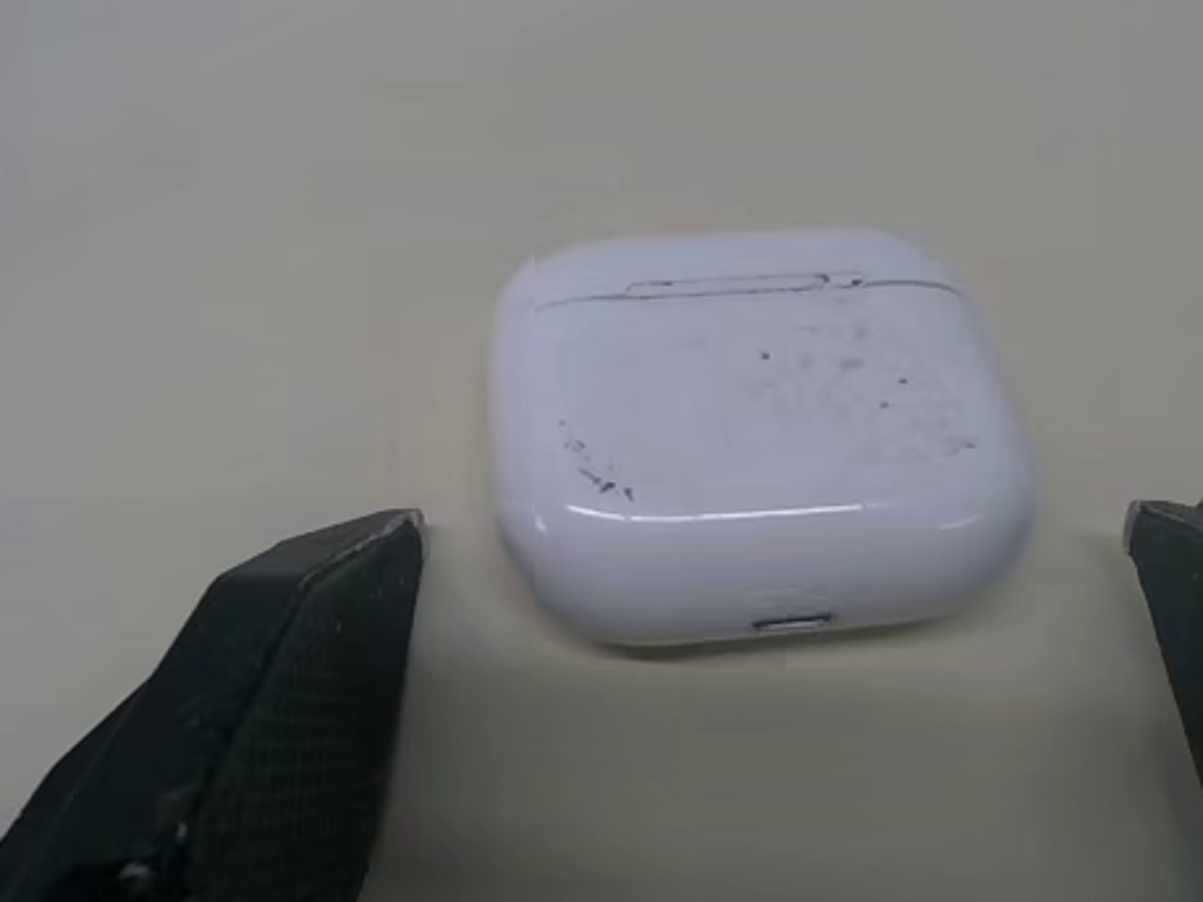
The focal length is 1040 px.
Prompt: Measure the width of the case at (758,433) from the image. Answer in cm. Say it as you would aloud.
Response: five centimetres

